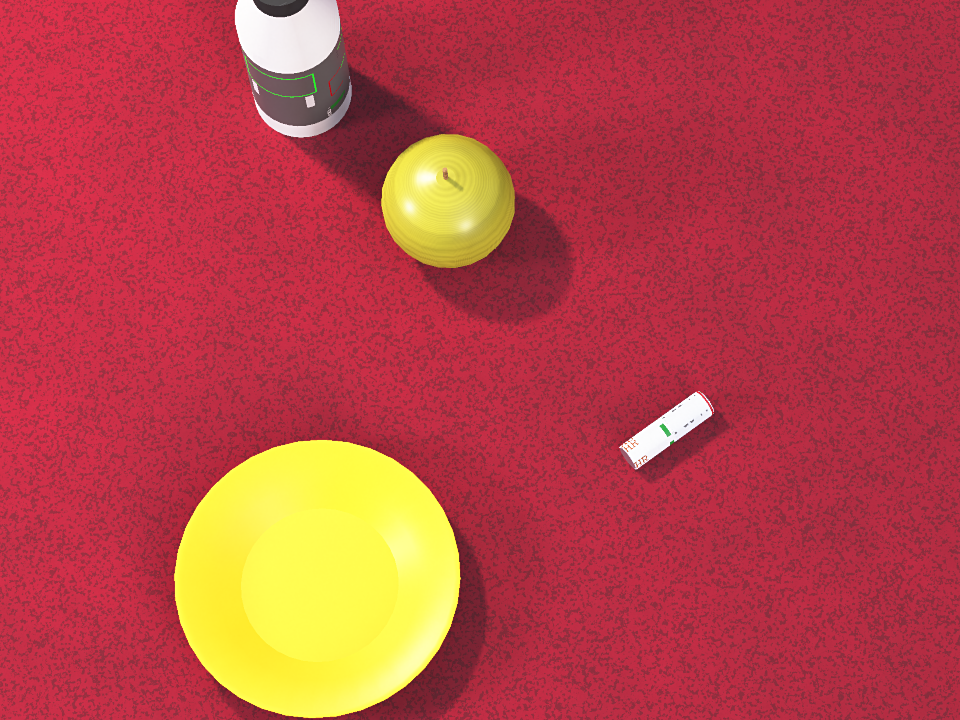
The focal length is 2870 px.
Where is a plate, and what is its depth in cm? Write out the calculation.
Pixel: (317, 578)
Edge pixels: (175, 579), (459, 579)
Apparent size = 459 − 175 = 284 px
Actual size ≈ 14.1 cm
Distance from the camera = focal length × actual size ÷ apparent size = 2870 × 14.1 ÷ 284 = 142.5 cm
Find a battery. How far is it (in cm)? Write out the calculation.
Pixel: (667, 429)
Edge pixels: (626, 459), (708, 400)
Apparent size = √((708 − 626)² + (459 − 400)²) = 101 px
Actual size ≈ 5.2 cm
Distance from the camera = focal length × actual size ÷ apparent size = 2870 × 5.2 ÷ 101 = 147.8 cm
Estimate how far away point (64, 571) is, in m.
1.450
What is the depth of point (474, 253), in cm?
145.9
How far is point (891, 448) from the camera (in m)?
1.458
